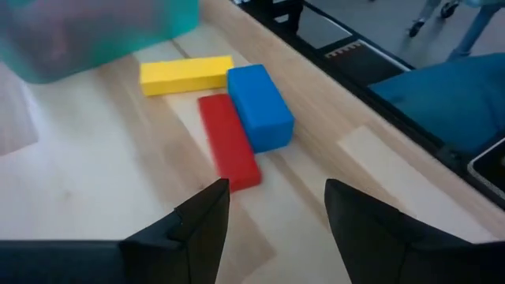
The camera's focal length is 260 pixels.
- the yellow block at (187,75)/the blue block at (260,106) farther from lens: yellow block
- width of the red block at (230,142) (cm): 2.5
